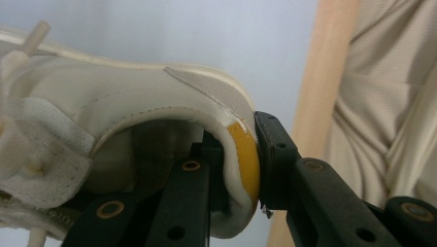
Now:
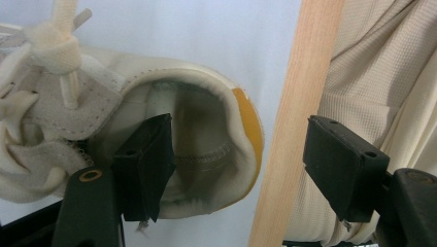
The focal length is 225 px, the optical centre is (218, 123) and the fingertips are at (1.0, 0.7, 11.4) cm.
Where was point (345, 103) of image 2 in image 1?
[368, 82]
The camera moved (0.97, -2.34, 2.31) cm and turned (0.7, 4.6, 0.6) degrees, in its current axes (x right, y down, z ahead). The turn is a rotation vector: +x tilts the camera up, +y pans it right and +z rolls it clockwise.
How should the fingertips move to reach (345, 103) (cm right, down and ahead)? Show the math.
Match in image 1: (368, 82)
Lens distortion: small
Corrected for the turn = (368, 82) rotated by (-0.7, -4.6, -0.6) degrees = (343, 85)
Parallax in y = 85 - 103 = -18 px
Pixels from centre = 85 - 123 = -38 px
Depth = (focal length × move down - pixels from centre × move ahead) / parallax = (225 × (-2.34) - (-38) × 2.31) / (-18) = (-526.5 - (-87.78)) / (-18) = -438.72 / (-18) = 24.4 cm
Right of the camera ≈ 14.0 cm
Down from the camera ≈ -2.2 cm
Offset = (right, down, depth) - fingertips = (14.0, -2.2, 24.4) - (1.0, 0.7, 11.4) = (13.0, -2.9, 13.0) cm
Between the fingers? no
